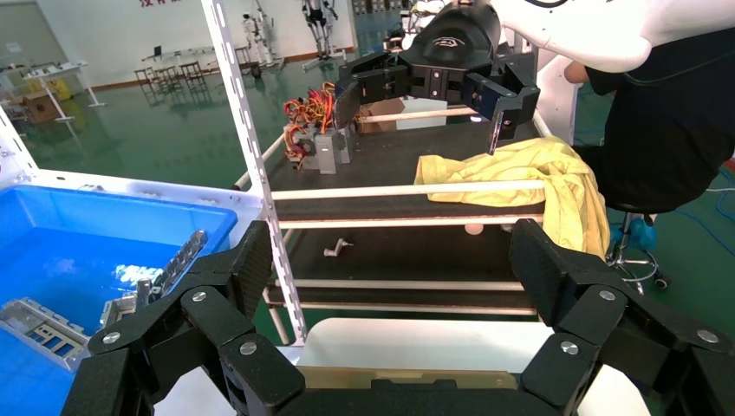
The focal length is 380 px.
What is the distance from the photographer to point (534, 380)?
0.074 meters

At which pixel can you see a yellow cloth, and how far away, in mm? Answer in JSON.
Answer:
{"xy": [520, 172], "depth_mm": 1078}

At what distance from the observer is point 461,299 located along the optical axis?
125.1 cm

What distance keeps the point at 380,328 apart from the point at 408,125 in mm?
1211

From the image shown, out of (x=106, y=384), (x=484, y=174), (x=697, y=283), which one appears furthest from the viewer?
(x=697, y=283)

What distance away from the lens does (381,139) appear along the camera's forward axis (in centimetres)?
160.3

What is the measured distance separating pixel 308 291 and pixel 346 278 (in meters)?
0.140

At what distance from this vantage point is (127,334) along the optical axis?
0.092 meters

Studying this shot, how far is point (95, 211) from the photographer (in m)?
0.561

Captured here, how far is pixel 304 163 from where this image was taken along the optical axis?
4.779 feet

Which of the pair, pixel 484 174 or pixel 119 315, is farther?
pixel 484 174

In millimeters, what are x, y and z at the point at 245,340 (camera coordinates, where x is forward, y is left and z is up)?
(88, 29, -30)

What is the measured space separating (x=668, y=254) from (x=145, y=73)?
21.907ft

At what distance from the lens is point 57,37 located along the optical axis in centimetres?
545.6

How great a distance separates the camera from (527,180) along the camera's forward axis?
1044 mm

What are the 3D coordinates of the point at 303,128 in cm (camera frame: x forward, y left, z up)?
(145.7, 25.0, 32.4)

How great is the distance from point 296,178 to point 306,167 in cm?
8.7

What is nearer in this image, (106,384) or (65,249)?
(106,384)
